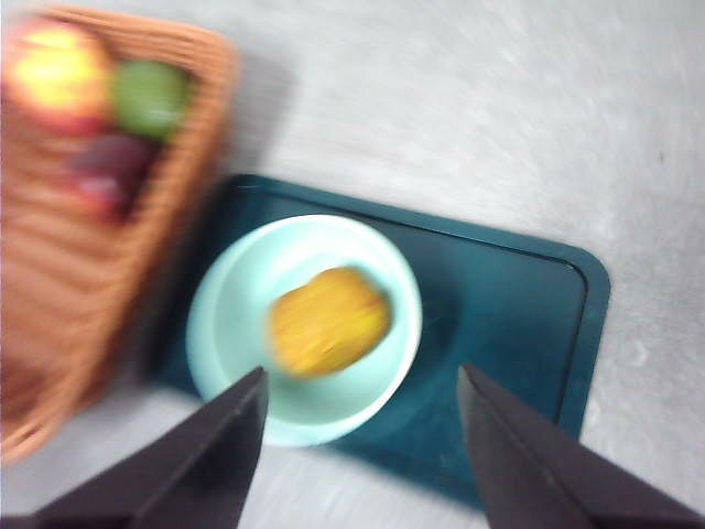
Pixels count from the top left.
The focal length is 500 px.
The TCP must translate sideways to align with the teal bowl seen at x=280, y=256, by 2.0 in to the left.
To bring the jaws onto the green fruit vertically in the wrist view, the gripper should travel 2.4 in up.
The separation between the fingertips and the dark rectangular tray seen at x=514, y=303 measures 7.8 in.
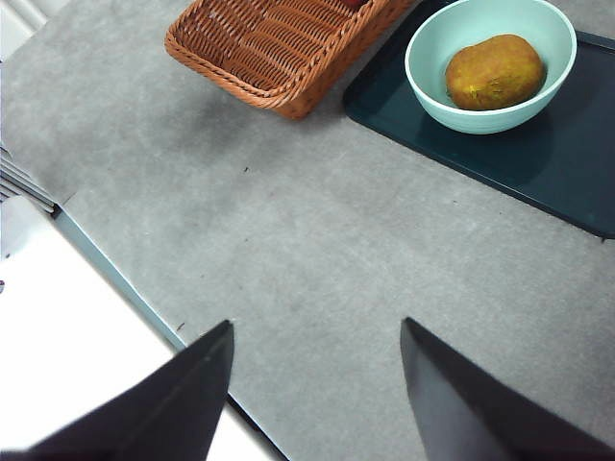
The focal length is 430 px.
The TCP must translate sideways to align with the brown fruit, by 5.4 in to the right.
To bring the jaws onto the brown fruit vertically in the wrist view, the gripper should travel 2.5 in up.
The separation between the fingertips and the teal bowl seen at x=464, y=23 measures 13.7 in.
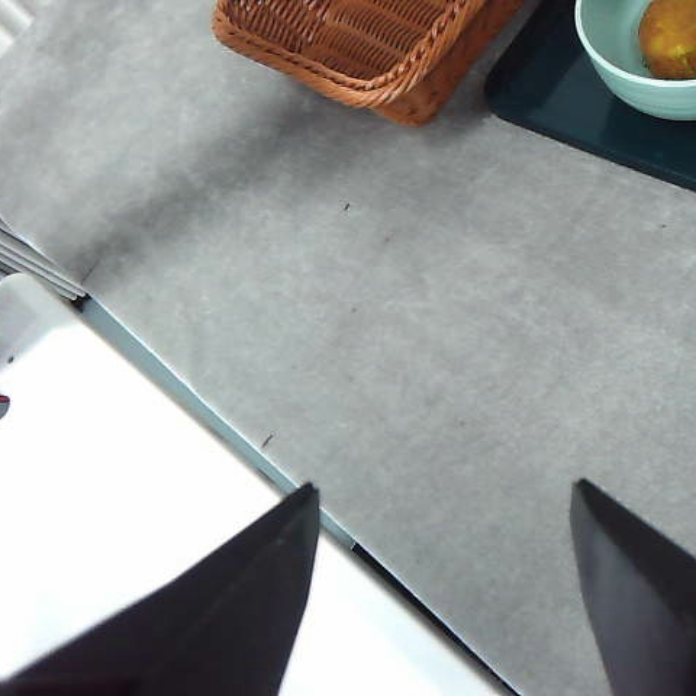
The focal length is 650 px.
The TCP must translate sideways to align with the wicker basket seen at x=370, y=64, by 2.0 in to the left.
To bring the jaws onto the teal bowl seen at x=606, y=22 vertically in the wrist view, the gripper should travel 4.2 in up.
